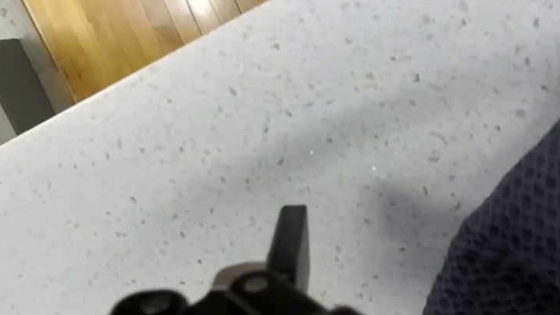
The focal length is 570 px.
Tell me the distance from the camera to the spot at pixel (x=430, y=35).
171 millimeters
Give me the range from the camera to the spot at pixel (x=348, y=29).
185 millimeters
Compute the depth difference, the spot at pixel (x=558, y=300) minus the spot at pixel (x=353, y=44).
-39 millimeters
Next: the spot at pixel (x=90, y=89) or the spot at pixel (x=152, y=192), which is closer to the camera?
the spot at pixel (x=152, y=192)
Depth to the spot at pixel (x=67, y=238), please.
295 millimeters
